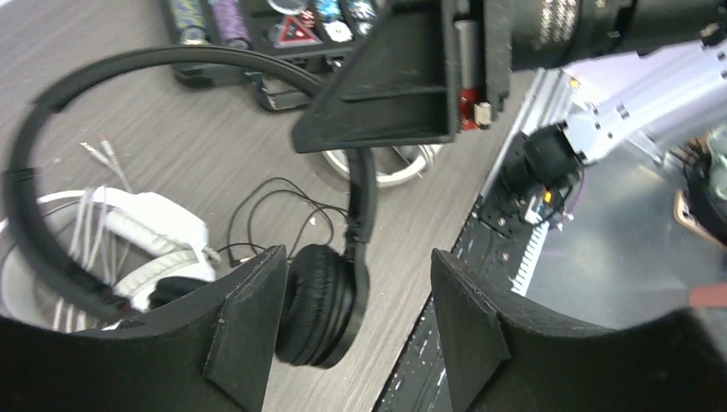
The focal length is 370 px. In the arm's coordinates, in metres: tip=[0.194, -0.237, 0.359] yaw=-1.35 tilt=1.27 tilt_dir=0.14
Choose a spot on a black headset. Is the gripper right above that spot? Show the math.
Black headset: at (327, 293)
Where the gripper would land: (338, 273)
Offset right in the picture ≈ -0.007 m
Offset up in the picture ≈ -0.011 m
Picture right, in the arm's axes = (cos(yaw), sin(yaw)) = (cos(-1.35), sin(-1.35)) = (0.219, -0.976)
Picture up, in the arm's axes = (-sin(yaw), cos(yaw)) = (0.976, 0.219)
Move = offset right × picture right + offset up × picture up = -0.007 × (0.219, -0.976) + (-0.011) × (0.976, 0.219) = (-0.012, 0.004) m
Target = tip + move = (0.194, -0.237) + (-0.012, 0.004) = (0.182, -0.233) m
Length of the move = √((-0.012)² + 0.004²) = 0.013 m
Lined up (within 0.02 m)? 0.013 < 0.02, so yes
